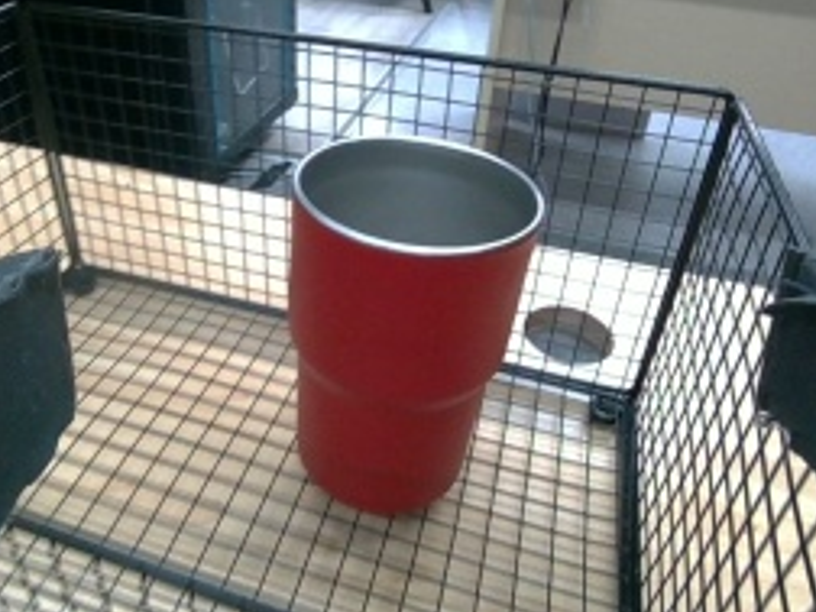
More than 5.2in wide: is that true of the red cup at (419,212)? (yes/no)
no
How far away does the basket at (43,131) sit from the point where this was shot?
~14.7in
For this image, determine the depth of the red cup at (419,212).
~11.3in
how big is the red cup at (419,212) lengthwise
~5.9in
